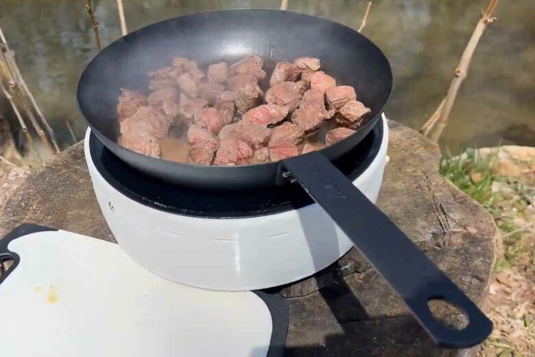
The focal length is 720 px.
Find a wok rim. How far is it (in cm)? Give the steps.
Location: (235, 167)
Edge pixels: (76, 104), (391, 77)
Size in pixels = √((391 - 76)² + (104 - 77)²) = 316 px
Real size ≈ 25.2 cm
Depth = focal length × real size / size in pixels = 720 × 25.2 / 316 = 57.4 cm
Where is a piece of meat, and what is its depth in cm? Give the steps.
Location: (247, 133)
Edge pixels: (221, 130), (269, 137)
Size in pixels = √((269 - 221)² + (137 - 130)²) = 49 px
Real size ≈ 4.3 cm
Depth = focal length × real size / size in pixels = 720 × 4.3 / 49 = 63.2 cm
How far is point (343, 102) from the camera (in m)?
0.67
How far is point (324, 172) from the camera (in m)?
0.52
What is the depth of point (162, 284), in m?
0.62
